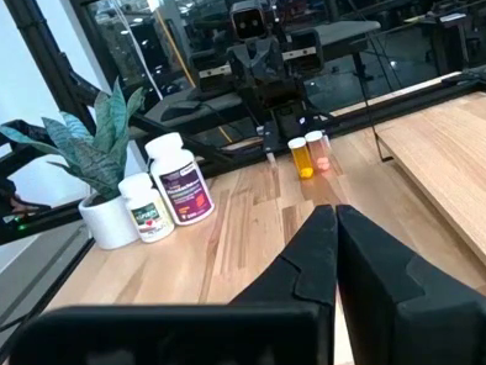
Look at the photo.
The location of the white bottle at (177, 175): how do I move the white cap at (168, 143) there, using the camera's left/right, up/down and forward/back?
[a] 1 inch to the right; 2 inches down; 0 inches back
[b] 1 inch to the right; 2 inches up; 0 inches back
a
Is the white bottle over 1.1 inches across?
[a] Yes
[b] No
a
